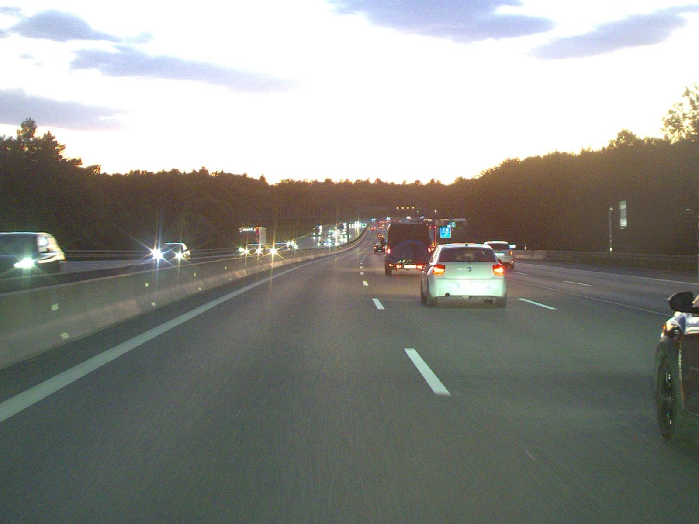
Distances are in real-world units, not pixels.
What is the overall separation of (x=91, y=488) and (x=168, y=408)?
4444 millimetres

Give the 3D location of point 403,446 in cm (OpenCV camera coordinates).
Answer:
(41, 139, 1131)

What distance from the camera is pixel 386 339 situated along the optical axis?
23224 mm

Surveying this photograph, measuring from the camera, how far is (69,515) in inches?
330

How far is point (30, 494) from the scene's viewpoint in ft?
29.5

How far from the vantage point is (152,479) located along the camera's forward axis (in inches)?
378

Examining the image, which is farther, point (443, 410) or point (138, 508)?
point (443, 410)

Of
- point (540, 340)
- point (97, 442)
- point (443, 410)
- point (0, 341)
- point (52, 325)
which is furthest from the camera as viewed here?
point (540, 340)

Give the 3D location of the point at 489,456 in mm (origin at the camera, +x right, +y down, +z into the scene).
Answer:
(1004, 1388, 10778)

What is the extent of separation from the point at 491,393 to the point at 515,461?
4.64 metres

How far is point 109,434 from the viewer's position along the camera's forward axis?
1182cm

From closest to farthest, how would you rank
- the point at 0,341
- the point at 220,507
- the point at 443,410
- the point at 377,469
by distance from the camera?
the point at 220,507, the point at 377,469, the point at 443,410, the point at 0,341

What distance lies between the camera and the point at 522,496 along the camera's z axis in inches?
358

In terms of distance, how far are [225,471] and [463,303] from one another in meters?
22.4

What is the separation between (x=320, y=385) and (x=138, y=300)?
13034 mm

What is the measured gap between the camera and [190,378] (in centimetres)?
1651

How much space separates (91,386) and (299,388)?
85.6 inches

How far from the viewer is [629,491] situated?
30.5ft

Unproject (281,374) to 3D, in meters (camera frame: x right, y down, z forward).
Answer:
(-0.78, 1.29, 17.24)

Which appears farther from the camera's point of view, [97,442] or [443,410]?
[443,410]

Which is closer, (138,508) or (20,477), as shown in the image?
(138,508)

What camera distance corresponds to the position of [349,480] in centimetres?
974

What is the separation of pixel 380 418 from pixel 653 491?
13.4ft
